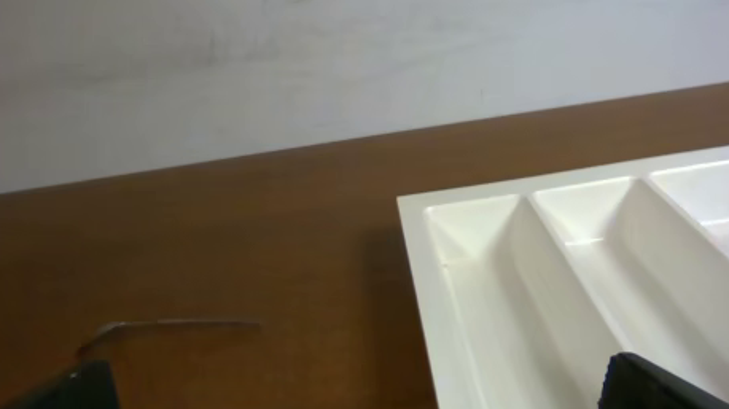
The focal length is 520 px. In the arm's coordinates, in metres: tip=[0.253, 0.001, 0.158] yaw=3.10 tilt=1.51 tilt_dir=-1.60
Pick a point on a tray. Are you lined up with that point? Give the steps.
Tray: at (685, 258)
Spot straight below the gripper: below the picture
Gap right in the picture: about 0.179 m
Gap up in the picture: about 0.191 m
Picture right, in the arm's axes = (cos(yaw), sin(yaw)) = (cos(3.10), sin(3.10)) = (-0.999, 0.042)
Picture up, in the arm's axes = (-sin(yaw), cos(yaw)) = (-0.042, -0.999)
Move = gap right * picture right + gap up * picture up = 0.179 * (-0.999, 0.042) + 0.191 * (-0.042, -0.999) = (-0.187, -0.183) m
Goal = tip + move = (0.253, 0.001) + (-0.187, -0.183) = (0.066, -0.182) m
Length of the move = sqrt((-0.187)^2 + (-0.183)^2) = 0.262 m
Lined up (within 0.02 m)? 0.262 >= 0.02, so no
